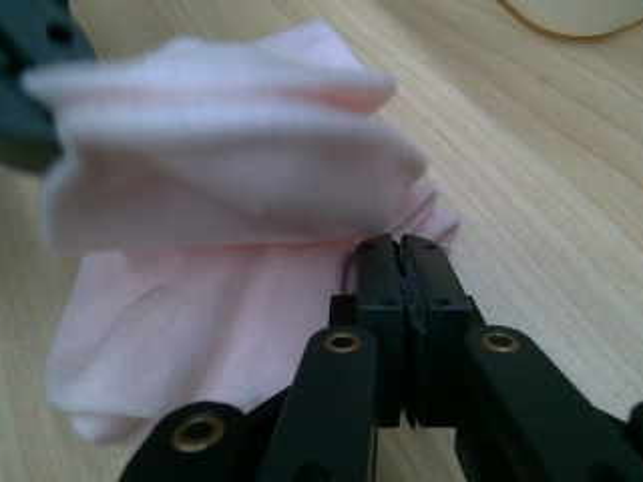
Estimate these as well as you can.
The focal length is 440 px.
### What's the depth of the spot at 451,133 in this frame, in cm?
13.6 cm

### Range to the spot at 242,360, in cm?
9.8 cm

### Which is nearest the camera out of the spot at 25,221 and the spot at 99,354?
the spot at 99,354

